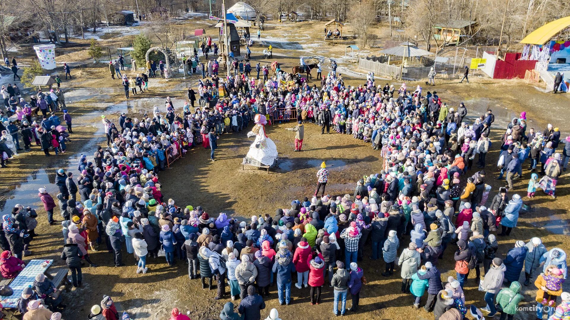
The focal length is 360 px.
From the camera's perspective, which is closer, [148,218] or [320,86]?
[148,218]

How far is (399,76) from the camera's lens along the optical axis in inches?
1080

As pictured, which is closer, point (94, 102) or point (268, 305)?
point (268, 305)

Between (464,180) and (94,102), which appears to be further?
(94,102)

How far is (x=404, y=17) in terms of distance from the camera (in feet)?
155

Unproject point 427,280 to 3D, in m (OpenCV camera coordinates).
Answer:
(3.15, 2.67, 7.94)

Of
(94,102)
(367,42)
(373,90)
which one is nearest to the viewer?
(373,90)

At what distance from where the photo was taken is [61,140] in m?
16.6

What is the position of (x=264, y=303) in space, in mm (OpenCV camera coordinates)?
(-490, 3507, 8758)

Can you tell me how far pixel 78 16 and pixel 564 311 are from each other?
57122 millimetres

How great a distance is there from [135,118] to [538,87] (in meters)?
26.2

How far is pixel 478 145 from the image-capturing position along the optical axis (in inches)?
558

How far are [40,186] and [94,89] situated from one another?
14.6 m

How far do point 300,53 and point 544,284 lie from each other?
34813 mm

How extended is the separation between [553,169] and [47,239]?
55.2 ft

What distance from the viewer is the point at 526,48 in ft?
97.9

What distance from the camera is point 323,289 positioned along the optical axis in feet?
29.7

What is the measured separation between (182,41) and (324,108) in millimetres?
30359

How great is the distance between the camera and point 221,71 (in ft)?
101

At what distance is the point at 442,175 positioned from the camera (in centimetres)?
1156

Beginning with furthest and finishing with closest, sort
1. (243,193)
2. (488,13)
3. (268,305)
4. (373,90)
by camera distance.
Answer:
1. (488,13)
2. (373,90)
3. (243,193)
4. (268,305)

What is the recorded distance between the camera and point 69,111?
22.2 metres

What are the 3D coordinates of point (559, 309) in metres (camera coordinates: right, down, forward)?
(5.31, 2.89, 6.93)
